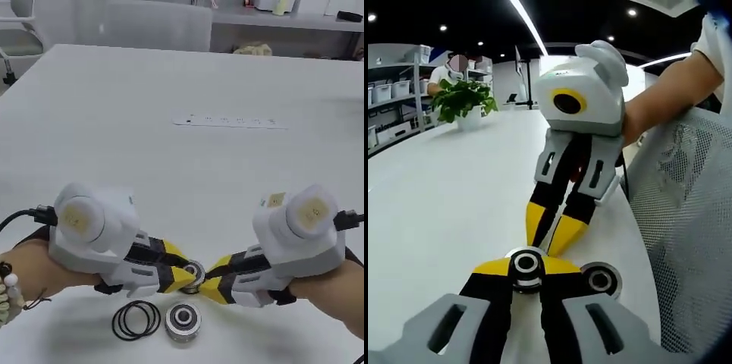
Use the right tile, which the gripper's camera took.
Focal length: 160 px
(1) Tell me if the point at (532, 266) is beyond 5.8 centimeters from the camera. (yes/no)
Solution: yes
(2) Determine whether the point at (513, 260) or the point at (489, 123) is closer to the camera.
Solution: The point at (513, 260) is in front.
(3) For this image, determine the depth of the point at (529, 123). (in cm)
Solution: About 85.4 centimeters.
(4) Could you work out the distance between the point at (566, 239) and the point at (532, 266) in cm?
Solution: They're about 3.6 centimeters apart.
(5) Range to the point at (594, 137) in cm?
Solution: 14.8 centimeters or so.
